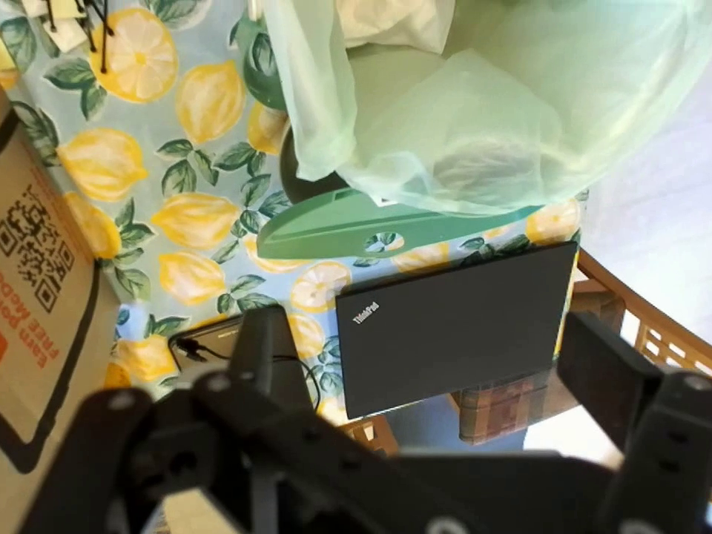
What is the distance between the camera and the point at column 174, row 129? 48.8 centimetres
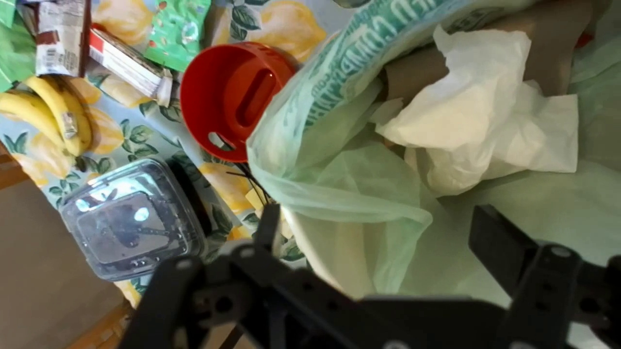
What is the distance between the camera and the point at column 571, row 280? 9.5 centimetres
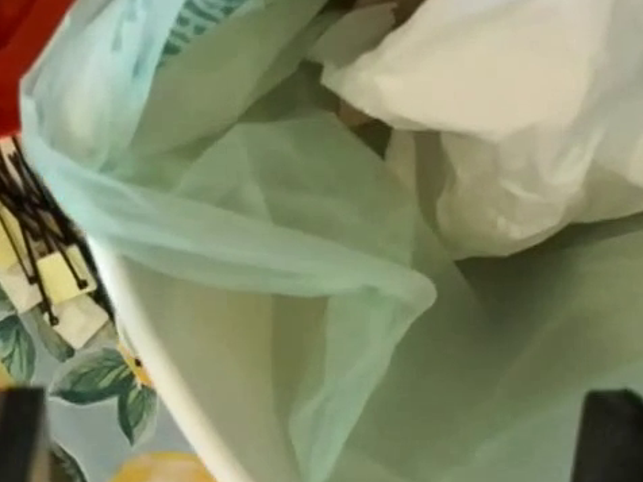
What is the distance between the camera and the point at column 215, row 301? 25.7 centimetres
